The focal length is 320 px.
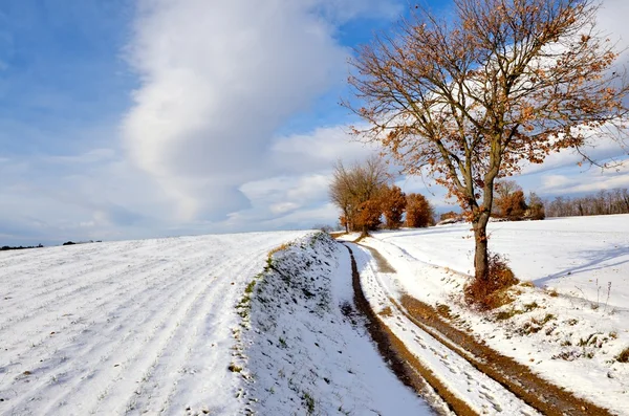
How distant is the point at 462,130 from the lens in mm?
12648

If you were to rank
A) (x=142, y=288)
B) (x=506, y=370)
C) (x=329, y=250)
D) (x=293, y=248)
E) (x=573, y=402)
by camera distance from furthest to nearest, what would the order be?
(x=329, y=250) > (x=293, y=248) > (x=142, y=288) > (x=506, y=370) > (x=573, y=402)

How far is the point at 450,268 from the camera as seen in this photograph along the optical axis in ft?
62.2

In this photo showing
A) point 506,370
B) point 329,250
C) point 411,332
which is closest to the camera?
point 506,370

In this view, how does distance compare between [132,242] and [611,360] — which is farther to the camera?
[132,242]

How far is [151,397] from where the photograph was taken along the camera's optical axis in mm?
5562

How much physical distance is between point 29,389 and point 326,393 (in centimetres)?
554

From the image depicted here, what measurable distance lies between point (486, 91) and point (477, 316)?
8.38 meters

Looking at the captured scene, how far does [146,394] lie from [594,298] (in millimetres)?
12850

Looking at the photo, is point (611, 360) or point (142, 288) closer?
point (611, 360)

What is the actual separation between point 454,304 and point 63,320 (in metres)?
13.6

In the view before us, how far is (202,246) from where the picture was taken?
1220 inches

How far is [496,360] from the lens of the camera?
8430 mm

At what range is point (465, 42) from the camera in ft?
39.7

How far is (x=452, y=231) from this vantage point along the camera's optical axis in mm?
55656

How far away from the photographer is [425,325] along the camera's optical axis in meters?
11.7

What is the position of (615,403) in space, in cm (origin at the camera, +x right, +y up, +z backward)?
(557, -362, -596)

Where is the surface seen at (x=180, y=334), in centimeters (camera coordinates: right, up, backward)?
(-347, -330, -838)

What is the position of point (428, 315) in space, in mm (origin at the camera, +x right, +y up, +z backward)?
(4490, -4263, -12719)

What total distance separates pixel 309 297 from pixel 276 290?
214cm

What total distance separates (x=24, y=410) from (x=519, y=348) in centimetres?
1084

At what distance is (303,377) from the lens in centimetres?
735
